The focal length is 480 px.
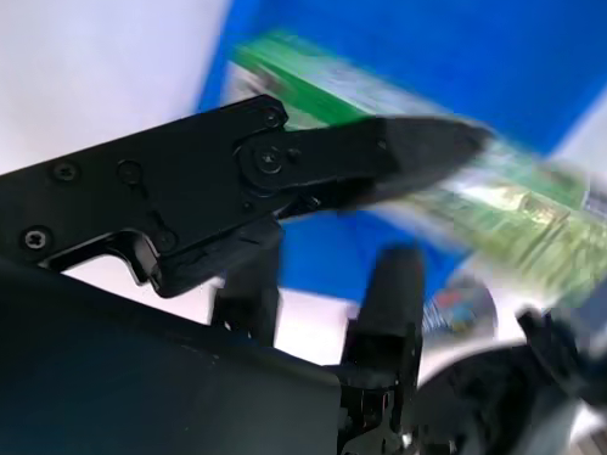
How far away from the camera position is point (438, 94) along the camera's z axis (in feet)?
0.902

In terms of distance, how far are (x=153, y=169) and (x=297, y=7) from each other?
7.22 inches

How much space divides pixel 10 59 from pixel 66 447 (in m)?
0.234

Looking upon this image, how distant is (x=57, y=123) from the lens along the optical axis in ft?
0.825

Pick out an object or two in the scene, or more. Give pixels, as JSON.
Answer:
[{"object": "box", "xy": [517, 201]}]

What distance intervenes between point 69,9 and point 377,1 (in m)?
0.144

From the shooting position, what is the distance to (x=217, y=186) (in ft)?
0.272

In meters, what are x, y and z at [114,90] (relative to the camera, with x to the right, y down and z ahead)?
(-0.096, -0.070, 0.248)

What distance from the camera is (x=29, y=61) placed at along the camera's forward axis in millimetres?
232

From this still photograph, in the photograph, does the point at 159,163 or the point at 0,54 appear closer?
the point at 159,163

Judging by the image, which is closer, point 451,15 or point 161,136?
point 161,136

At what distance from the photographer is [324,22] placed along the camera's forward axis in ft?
0.787

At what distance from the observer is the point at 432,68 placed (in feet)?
0.871

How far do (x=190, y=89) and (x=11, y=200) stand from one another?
0.653ft

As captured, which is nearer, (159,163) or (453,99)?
(159,163)

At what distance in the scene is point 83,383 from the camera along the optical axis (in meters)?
0.055

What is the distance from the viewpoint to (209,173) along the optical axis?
8.3cm

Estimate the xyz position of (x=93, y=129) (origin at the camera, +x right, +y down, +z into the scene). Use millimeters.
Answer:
(-112, -52, 257)
